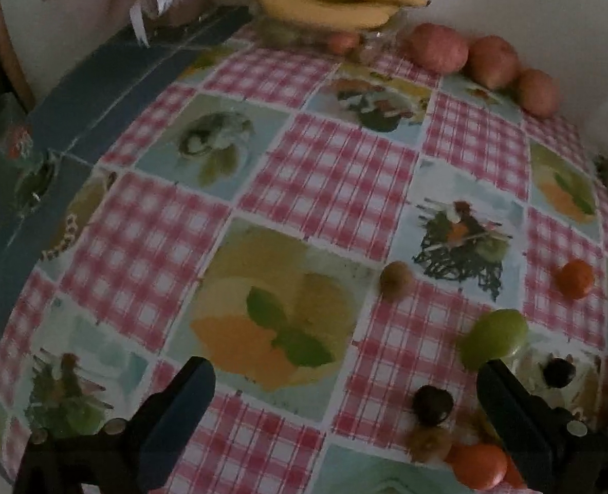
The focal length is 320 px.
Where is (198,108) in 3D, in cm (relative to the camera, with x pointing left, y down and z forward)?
(11.3, -14.5, 29.6)

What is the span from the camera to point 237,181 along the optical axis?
25.5 cm

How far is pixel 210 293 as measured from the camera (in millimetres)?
213

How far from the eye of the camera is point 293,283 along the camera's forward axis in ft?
0.714

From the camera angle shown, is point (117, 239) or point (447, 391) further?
point (117, 239)

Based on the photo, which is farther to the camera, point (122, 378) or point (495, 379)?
point (122, 378)

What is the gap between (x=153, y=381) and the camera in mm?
183

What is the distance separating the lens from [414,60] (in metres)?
0.345

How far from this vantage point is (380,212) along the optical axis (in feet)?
0.805

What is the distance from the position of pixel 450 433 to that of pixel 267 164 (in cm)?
25.3

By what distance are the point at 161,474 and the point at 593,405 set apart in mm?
328

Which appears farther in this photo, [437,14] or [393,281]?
[437,14]

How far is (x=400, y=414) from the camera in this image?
0.178 metres

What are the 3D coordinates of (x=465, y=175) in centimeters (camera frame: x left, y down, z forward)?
(-15.1, -7.0, 26.6)

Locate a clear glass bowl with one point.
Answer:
[379, 36]

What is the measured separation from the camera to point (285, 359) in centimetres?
19.4

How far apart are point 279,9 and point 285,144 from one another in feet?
0.617

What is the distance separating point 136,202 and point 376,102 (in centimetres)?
25.4
